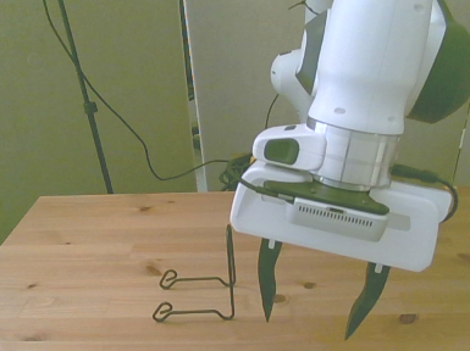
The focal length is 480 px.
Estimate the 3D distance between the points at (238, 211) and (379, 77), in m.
0.178
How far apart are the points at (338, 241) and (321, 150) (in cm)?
9.7
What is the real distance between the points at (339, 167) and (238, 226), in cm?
12.2
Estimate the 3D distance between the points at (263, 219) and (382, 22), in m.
0.202
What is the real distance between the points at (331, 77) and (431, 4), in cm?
9.4
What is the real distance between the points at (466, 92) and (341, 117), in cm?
16.0
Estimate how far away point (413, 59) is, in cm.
37.7
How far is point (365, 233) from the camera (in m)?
0.448
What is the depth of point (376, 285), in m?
0.472
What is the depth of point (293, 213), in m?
0.456
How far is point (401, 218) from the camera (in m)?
0.439
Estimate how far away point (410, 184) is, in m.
0.438
